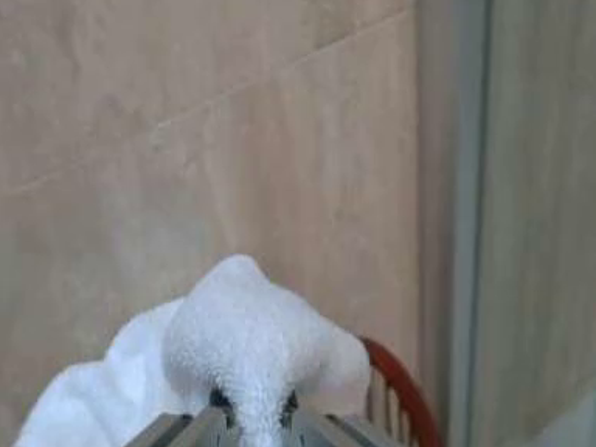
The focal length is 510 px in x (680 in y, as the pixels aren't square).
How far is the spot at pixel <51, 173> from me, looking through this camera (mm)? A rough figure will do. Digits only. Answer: 323
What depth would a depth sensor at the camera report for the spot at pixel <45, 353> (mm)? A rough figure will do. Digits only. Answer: 362
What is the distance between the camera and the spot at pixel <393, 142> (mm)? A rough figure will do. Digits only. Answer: 446
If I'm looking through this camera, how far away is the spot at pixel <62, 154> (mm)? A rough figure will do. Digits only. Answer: 323
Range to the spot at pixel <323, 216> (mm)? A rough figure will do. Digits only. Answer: 442
